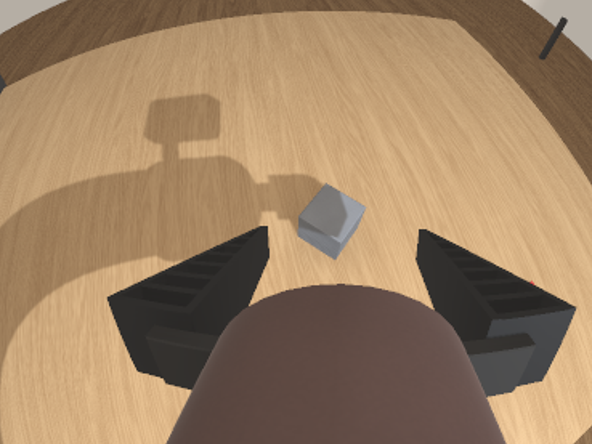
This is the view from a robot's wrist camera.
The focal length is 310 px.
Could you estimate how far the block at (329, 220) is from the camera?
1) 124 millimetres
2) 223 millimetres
2)
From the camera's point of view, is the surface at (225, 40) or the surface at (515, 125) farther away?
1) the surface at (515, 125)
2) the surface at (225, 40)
2)
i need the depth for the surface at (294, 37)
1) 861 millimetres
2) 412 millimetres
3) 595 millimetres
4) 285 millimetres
2)
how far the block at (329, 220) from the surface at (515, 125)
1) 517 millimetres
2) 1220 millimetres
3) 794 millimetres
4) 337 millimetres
4)
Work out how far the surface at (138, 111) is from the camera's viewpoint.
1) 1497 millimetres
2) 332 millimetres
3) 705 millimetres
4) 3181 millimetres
2)
